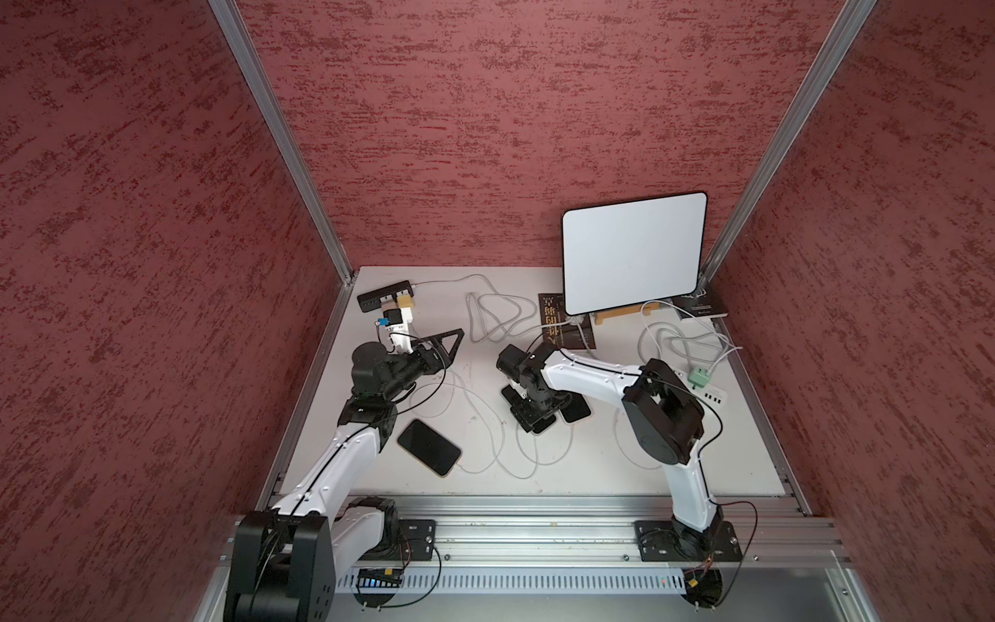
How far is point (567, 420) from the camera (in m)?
0.90
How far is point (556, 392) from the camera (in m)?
0.86
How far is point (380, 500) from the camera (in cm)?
68.1
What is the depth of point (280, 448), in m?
0.92
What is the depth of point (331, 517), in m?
0.46
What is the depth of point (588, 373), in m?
0.61
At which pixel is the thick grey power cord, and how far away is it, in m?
(472, 329), 1.094 m
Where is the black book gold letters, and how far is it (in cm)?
(575, 334), 106.9 cm
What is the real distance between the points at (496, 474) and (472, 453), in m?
0.07
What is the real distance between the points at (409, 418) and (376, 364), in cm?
35.2
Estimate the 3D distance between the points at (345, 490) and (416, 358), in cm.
26.2
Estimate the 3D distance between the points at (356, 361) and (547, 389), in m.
0.34
